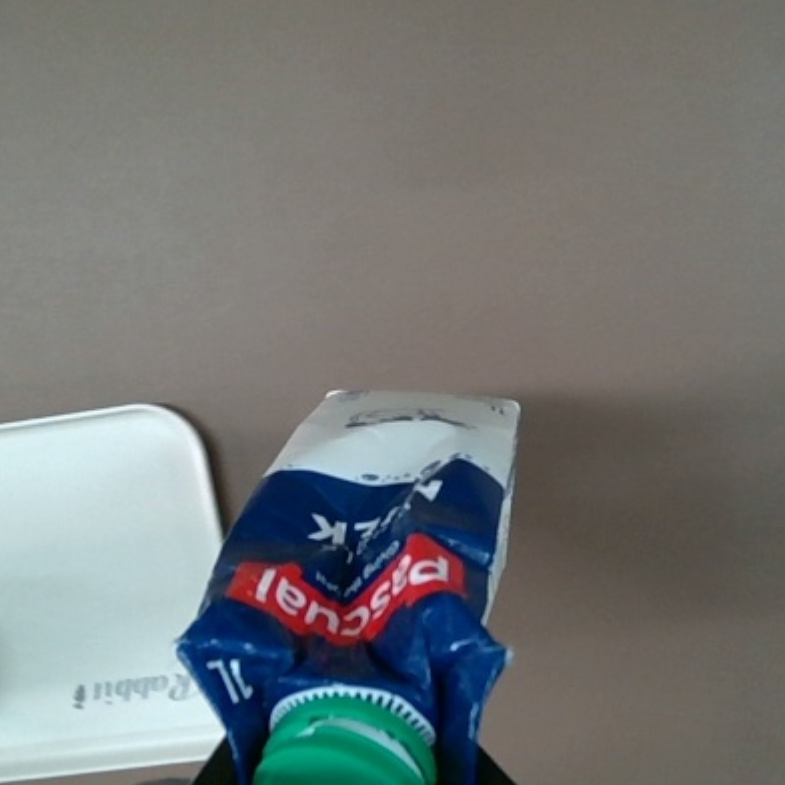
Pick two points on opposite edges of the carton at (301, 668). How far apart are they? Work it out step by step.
Actual size ≈ 5.1 cm
Opposite edges: (182, 662), (498, 678)
Size in pixels = √((498 − 182)² + (678 − 662)²) = 316 px
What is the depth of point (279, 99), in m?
0.40
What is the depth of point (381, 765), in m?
0.11
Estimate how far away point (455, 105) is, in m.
0.40
